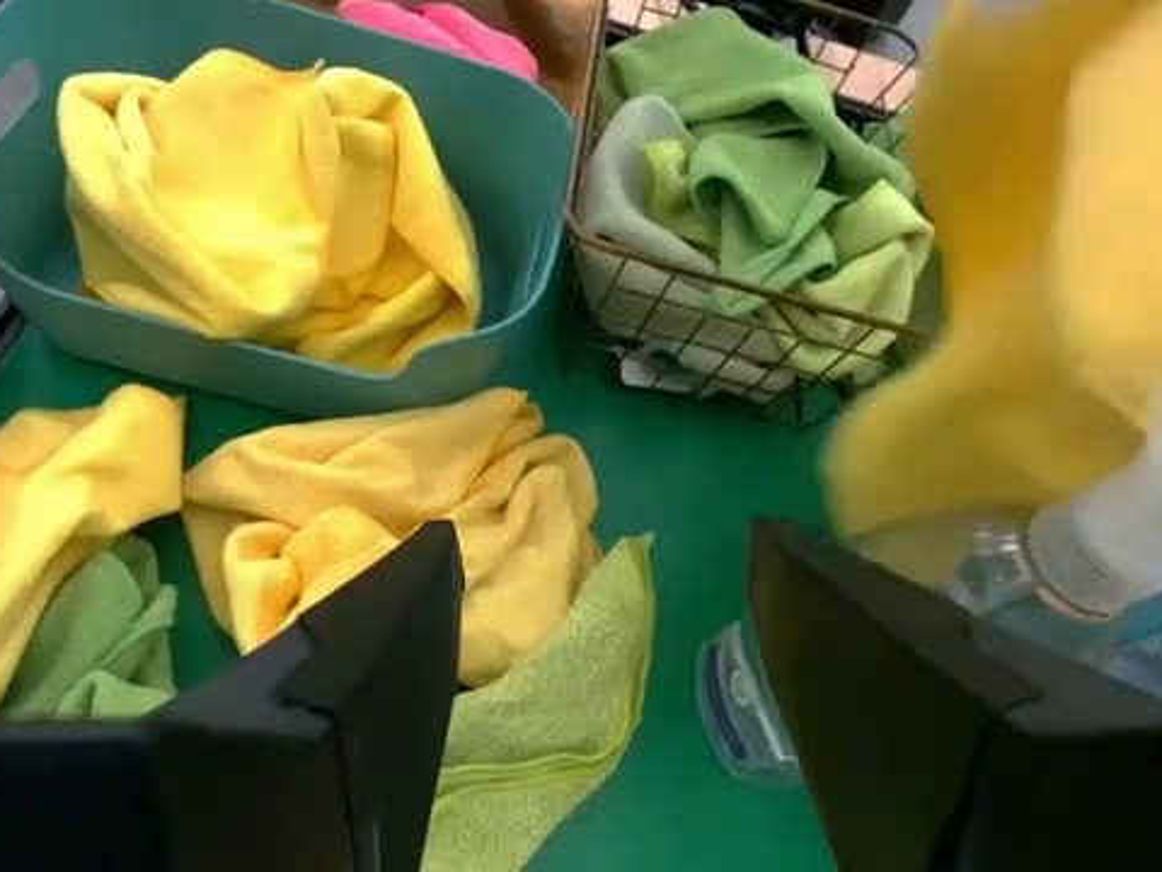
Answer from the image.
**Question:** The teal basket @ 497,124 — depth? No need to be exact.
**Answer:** 17 in

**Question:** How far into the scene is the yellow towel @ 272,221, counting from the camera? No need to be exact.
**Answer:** 14 in

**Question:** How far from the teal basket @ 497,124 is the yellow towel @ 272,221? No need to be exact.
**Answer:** 6 in

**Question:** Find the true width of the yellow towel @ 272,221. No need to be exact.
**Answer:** 7 in

